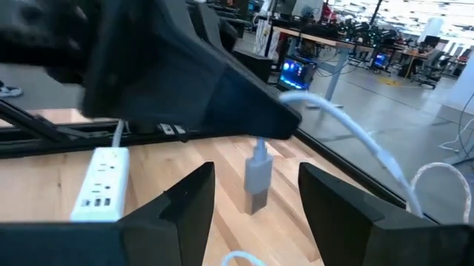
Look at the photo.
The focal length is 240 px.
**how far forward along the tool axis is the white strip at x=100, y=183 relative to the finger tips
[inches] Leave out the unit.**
6.5

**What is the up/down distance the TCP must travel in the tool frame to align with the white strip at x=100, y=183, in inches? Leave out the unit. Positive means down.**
4.5

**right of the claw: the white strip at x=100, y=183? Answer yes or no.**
no

